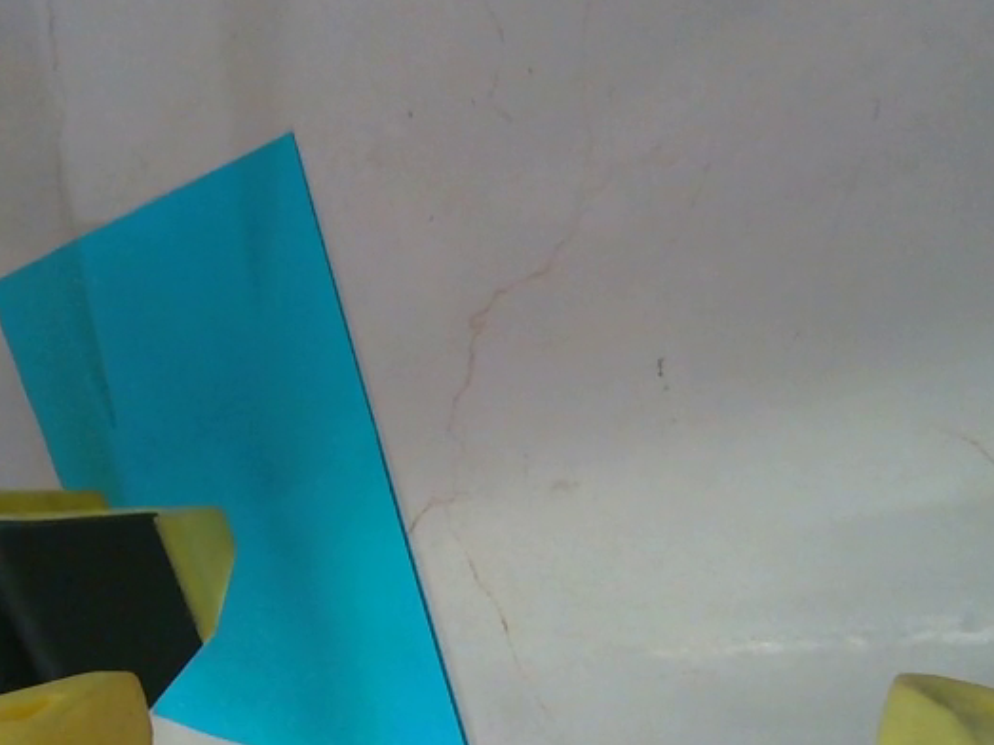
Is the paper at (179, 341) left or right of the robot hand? left
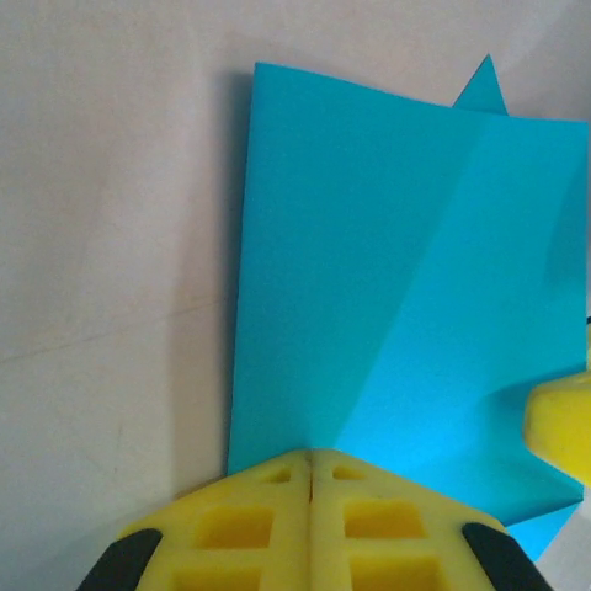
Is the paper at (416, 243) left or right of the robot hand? right
